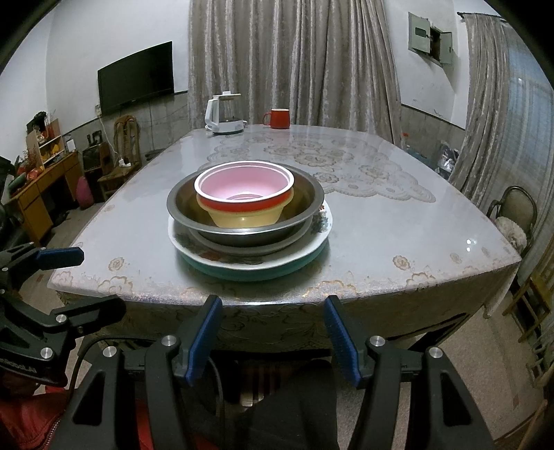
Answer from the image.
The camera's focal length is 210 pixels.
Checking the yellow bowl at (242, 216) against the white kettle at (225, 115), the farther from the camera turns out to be the white kettle.
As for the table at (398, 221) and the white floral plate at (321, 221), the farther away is the table.
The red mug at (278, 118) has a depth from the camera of 31.6 inches.
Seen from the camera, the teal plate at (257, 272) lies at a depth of 7.6 inches.
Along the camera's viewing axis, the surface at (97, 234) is 11.0 inches out.
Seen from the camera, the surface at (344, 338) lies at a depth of 3.1 inches.
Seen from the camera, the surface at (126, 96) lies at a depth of 58.1 inches.
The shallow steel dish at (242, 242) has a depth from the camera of 7.6 inches.
